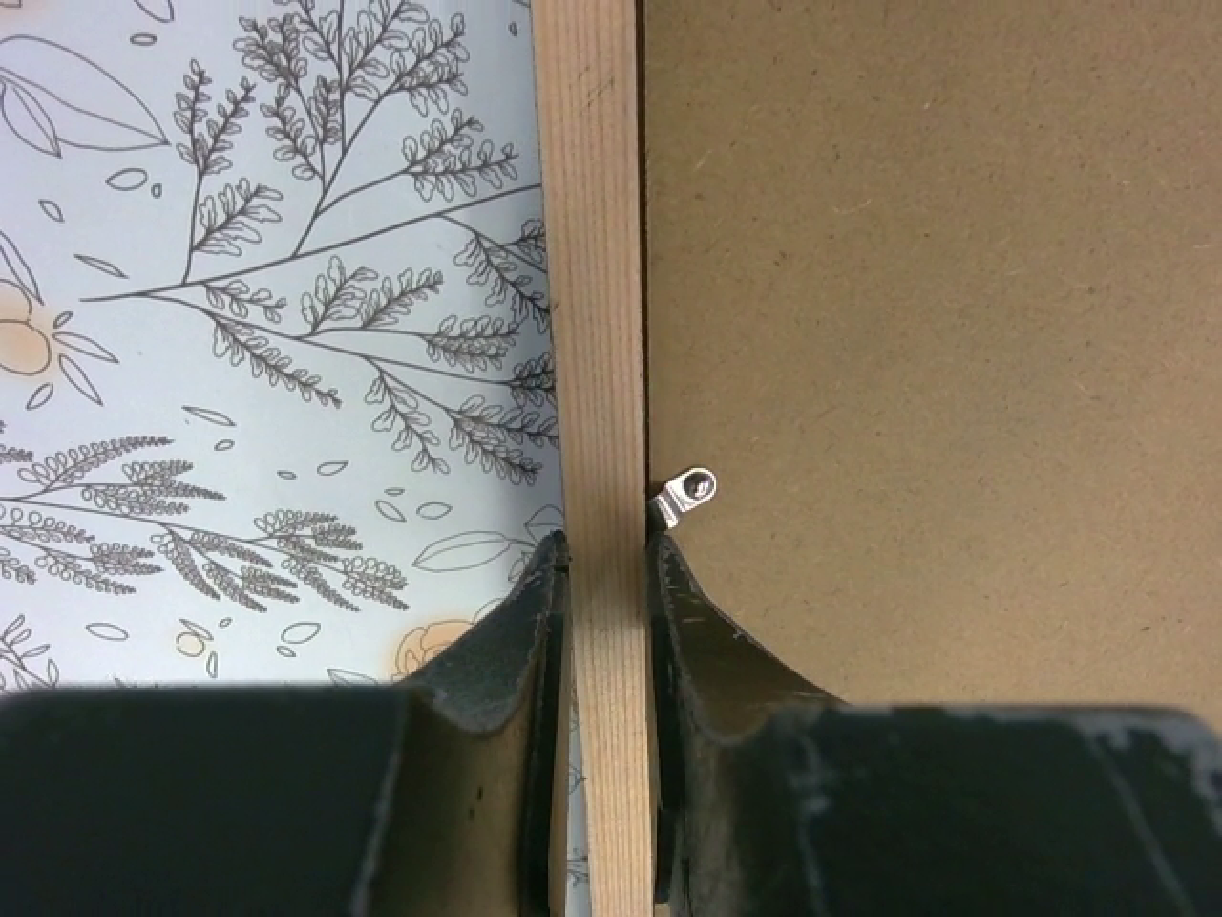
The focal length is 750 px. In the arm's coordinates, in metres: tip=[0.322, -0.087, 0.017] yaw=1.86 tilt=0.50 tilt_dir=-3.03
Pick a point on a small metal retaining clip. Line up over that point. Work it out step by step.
Small metal retaining clip: at (686, 493)
Where the gripper would land: (612, 559)
Gap right in the picture ≈ 0.016 m
Gap up in the picture ≈ 0.011 m
Picture right, in the arm's axes = (cos(yaw), sin(yaw)) = (cos(1.86), sin(1.86)) = (-0.285, 0.958)
Picture up, in the arm's axes = (-sin(yaw), cos(yaw)) = (-0.958, -0.285)
Move = gap right * picture right + gap up * picture up = 0.016 * (-0.285, 0.958) + 0.011 * (-0.958, -0.285) = (-0.015, 0.012) m
New position = tip + move = (0.322, -0.087) + (-0.015, 0.012) = (0.307, -0.075) m
Length of the move = sqrt((-0.015)^2 + 0.012^2) = 0.019 m
Lined up already (within 0.02 m)? 0.019 < 0.02, so yes
